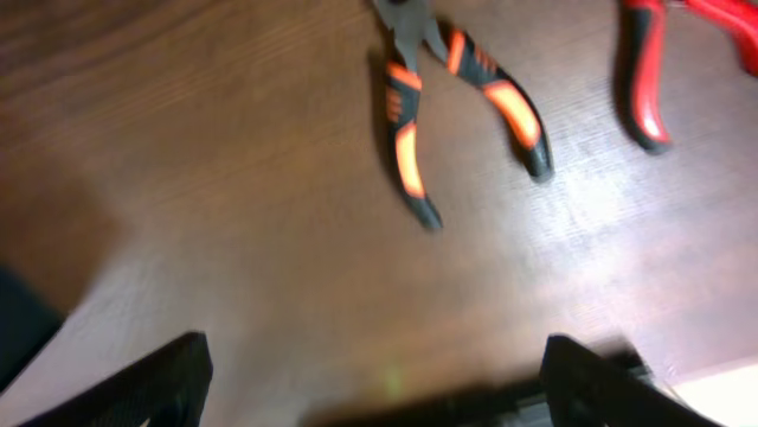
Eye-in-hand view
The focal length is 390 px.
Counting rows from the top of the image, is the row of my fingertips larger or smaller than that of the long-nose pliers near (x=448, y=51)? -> Larger.
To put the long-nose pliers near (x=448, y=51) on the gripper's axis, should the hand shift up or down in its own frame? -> Up.
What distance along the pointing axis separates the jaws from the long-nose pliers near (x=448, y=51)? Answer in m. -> About 0.116 meters.
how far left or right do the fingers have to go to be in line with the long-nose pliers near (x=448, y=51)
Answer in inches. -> Right: 1.3 inches.
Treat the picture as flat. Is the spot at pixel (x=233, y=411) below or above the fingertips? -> Below.
